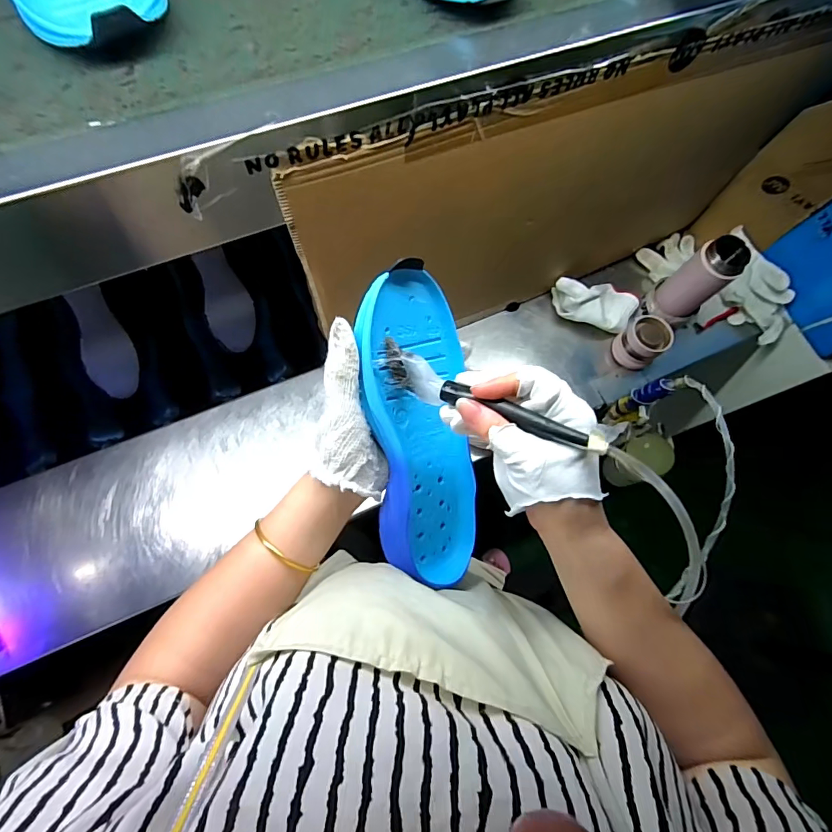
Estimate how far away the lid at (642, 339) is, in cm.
72.1
